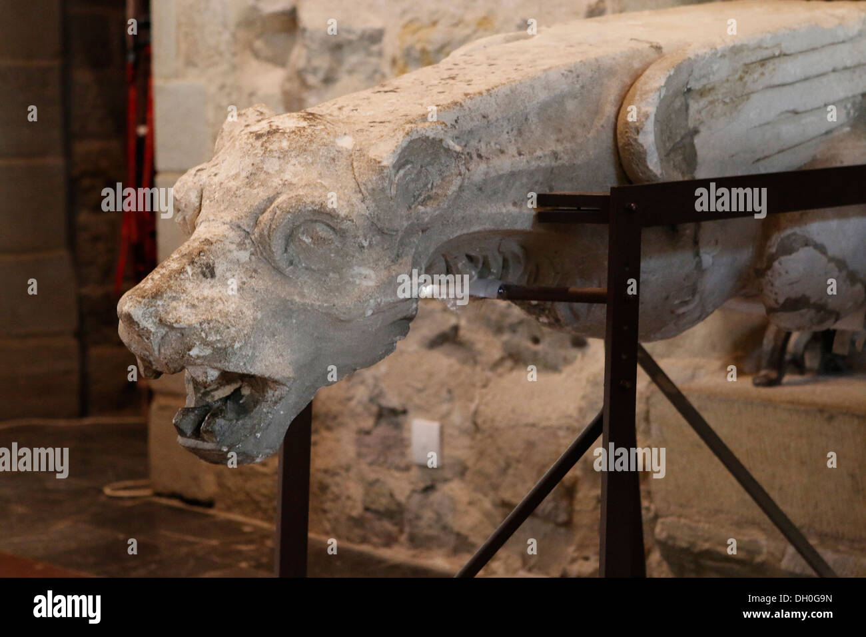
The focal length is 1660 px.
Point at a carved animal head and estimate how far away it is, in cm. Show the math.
Position in the image: (282, 274)
Endpoints: (178, 431), (401, 134)
Apparent size = √((401 − 178)² + (431 − 134)²) = 371 px
Real size ≈ 45.5 cm
Distance from the camera = focal length × real size / apparent size = 1660 × 45.5 / 371 = 203.6 cm
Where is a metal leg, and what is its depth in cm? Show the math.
Position in the image: (622, 398)
Endpoints: (619, 576), (622, 196)
Apparent size = √((622 − 619)² + (576 − 196)²) = 380 px
Real size ≈ 46.7 cm
Distance from the camera = focal length × real size / apparent size = 1660 × 46.7 / 380 = 204.0 cm
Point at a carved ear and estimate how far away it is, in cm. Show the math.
Position in the image: (410, 174)
Endpoints: (364, 196), (461, 149)
Apparent size = √((461 − 364)² + (196 − 149)²) = 108 px
Real size ≈ 13.3 cm
Distance from the camera = focal length × real size / apparent size = 1660 × 13.3 / 108 = 204.4 cm
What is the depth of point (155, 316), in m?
1.967
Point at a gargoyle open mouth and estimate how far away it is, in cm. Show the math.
Position in the image: (230, 415)
Endpoints: (178, 411), (288, 421)
Apparent size = √((288 − 178)² + (421 − 411)²) = 110 px
Real size ≈ 13.7 cm
Distance from the camera = focal length × real size / apparent size = 1660 × 13.7 / 110 = 206.7 cm
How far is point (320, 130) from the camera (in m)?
2.055
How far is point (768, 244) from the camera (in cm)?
240.2
